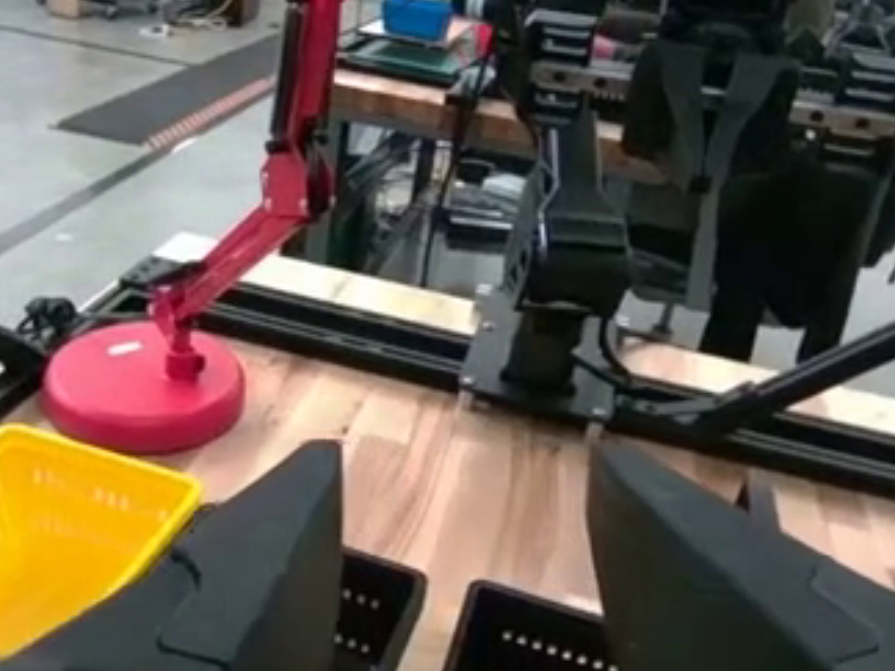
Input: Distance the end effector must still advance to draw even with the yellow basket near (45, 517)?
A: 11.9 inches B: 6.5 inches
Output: A
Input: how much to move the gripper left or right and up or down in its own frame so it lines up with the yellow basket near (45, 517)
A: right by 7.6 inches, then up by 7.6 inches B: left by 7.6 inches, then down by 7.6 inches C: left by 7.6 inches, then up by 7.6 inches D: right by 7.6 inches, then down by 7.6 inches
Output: B
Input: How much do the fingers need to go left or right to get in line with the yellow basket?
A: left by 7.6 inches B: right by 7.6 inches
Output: A
